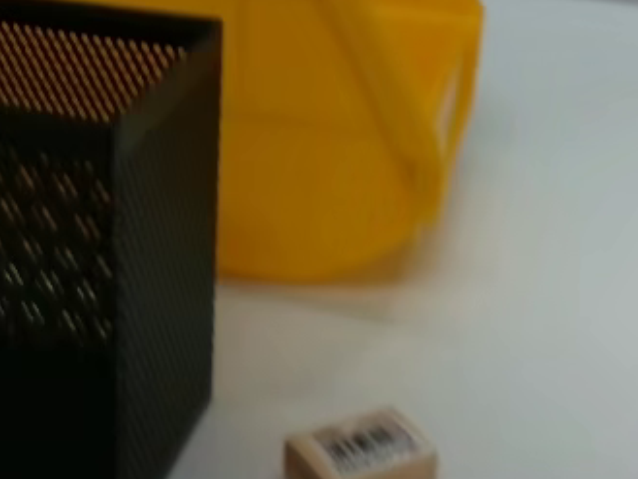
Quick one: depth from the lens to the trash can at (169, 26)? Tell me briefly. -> 28.1 centimetres or so.
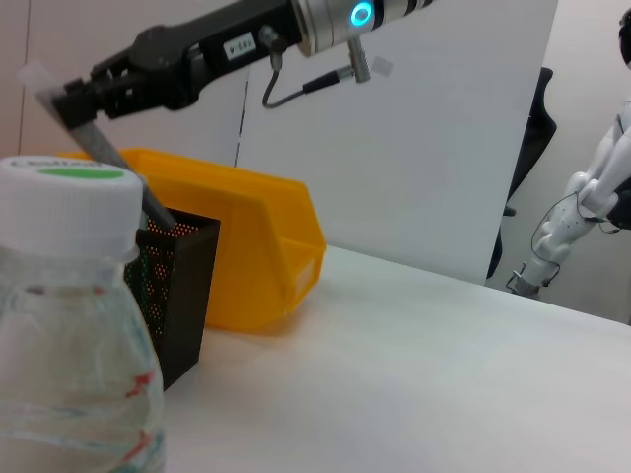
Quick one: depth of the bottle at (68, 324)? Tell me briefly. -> 13.3 centimetres or so.
